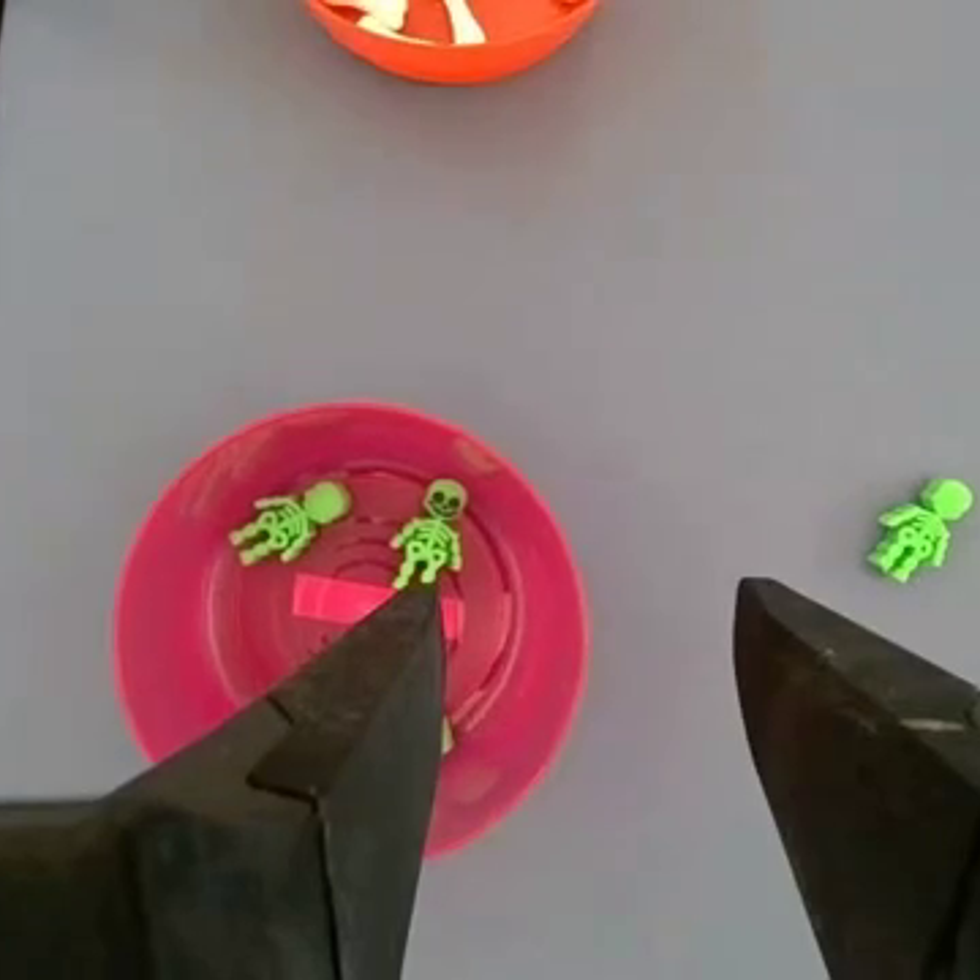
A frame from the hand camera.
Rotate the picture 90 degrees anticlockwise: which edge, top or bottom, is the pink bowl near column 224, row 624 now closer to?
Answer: bottom
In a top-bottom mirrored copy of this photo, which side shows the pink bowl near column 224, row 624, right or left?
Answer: left
